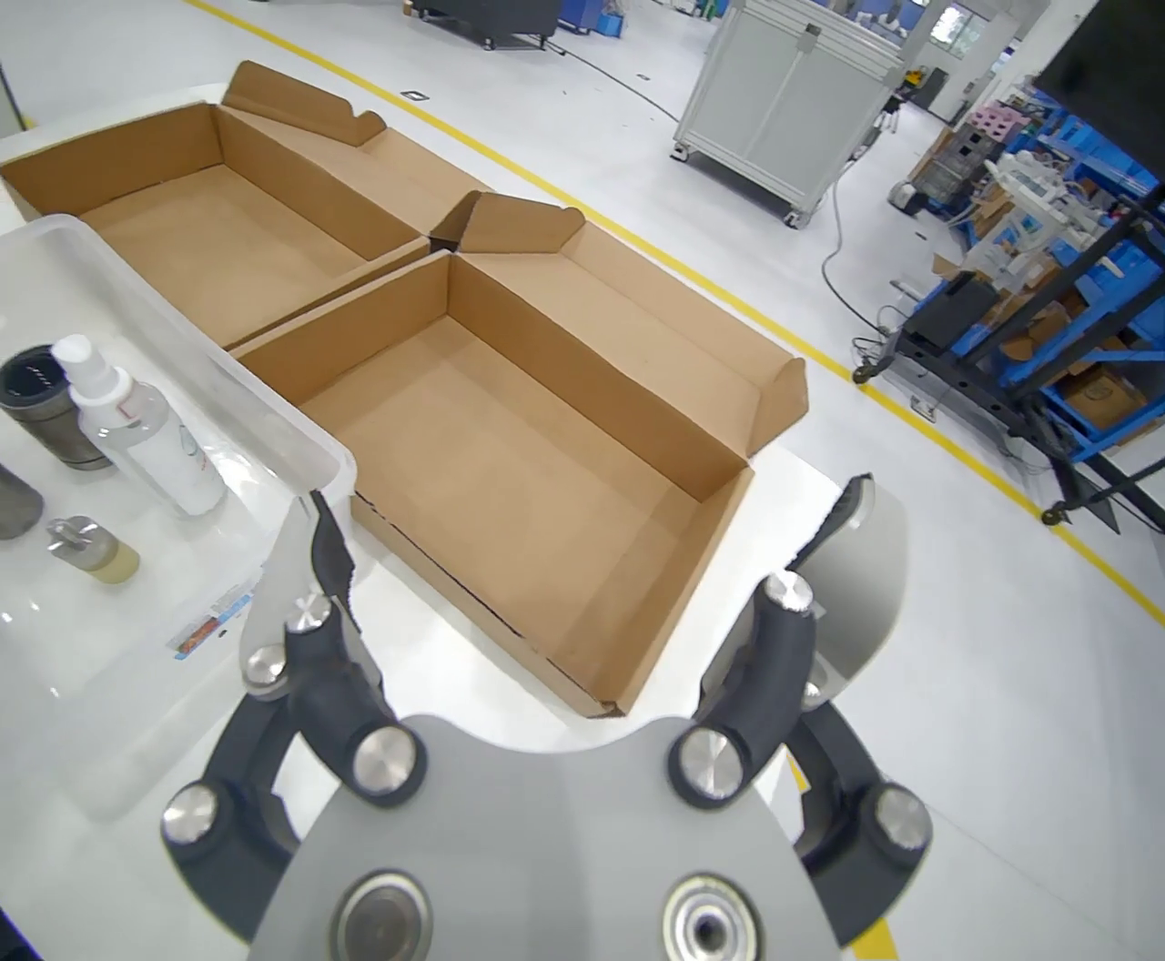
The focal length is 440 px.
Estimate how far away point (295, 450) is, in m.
0.265
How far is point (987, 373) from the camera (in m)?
1.750
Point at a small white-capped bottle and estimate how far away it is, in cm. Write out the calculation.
Position in the image: (127, 415)
Endpoints: (106, 454), (163, 397)
Size in the image = √((163 - 106)² + (454 - 397)²) = 81 px
Real size ≈ 4.1 cm
Depth = focal length × real size / size in the image = 440 × 4.1 / 81 = 22.3 cm
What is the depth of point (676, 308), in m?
0.521
